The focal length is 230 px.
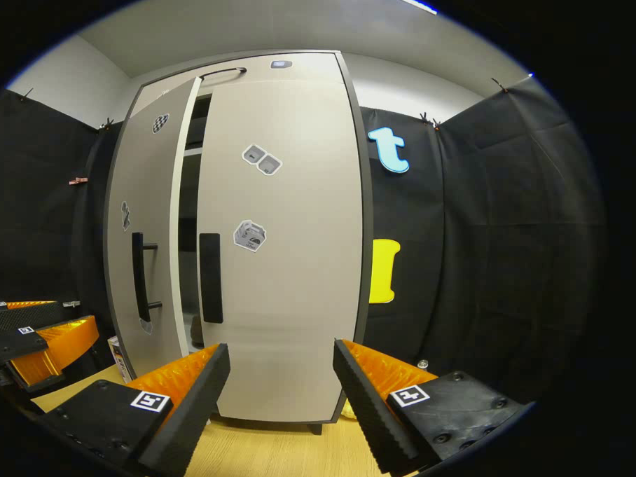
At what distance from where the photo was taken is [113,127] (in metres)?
0.69

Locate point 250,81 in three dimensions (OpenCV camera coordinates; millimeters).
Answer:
(-110, -352, 324)

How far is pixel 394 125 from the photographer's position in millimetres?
987

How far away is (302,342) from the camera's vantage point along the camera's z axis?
0.32m

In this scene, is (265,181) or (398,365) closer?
(398,365)

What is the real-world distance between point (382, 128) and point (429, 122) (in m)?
0.35

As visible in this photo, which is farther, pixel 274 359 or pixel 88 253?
pixel 88 253

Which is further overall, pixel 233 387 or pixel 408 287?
pixel 408 287

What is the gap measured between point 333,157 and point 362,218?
0.11 m

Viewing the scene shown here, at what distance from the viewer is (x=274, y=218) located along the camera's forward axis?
1.005 ft

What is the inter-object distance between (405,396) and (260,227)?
0.28 meters

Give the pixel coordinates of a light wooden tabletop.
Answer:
(273, 457)

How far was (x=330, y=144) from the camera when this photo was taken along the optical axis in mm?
323

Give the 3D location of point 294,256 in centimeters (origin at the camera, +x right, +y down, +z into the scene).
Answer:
(-3.2, 2.8, 31.2)

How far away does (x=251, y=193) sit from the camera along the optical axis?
30.0 cm

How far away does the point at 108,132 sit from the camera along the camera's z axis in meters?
0.68

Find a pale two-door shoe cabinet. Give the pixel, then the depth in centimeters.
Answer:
(284, 233), 30.9 centimeters

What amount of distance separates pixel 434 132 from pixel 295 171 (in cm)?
114.0

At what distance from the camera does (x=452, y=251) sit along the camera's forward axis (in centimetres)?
91.5
